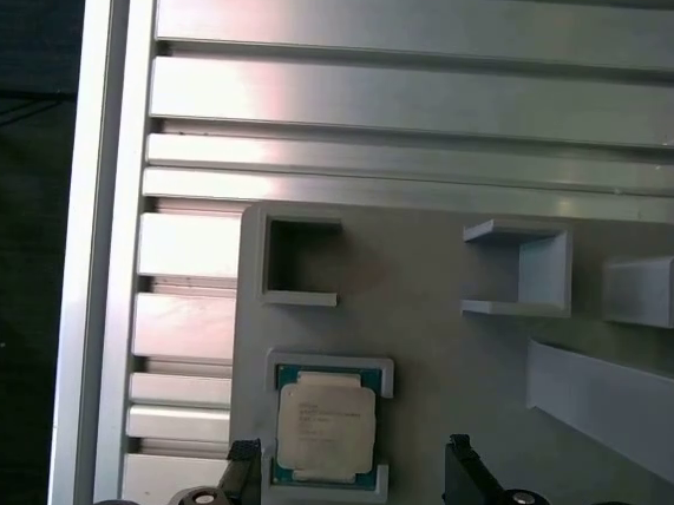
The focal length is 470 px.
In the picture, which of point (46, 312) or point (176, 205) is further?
point (46, 312)

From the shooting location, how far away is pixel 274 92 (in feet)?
0.779

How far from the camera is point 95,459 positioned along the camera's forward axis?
0.226 metres

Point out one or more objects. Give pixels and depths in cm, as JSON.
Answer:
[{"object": "cpu", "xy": [326, 427], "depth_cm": 20.5}]

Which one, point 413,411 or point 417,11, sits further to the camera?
point 417,11

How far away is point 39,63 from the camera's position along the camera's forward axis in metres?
1.133

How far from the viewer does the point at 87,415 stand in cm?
22.6

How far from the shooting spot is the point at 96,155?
23.2 cm

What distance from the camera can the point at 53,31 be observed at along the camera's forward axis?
1.139m

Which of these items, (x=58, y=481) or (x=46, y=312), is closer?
(x=58, y=481)

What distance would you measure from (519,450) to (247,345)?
140 mm

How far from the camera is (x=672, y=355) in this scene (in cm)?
22.8

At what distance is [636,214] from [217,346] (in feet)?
0.720

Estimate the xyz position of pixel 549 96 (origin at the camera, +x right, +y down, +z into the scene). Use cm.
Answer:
(10.7, -7.9, 24.0)

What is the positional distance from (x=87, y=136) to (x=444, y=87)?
0.181 metres

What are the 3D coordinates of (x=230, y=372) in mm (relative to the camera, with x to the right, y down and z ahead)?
(-53, 59, 229)

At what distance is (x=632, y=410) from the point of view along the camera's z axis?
0.151 meters

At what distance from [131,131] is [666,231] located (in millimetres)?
270
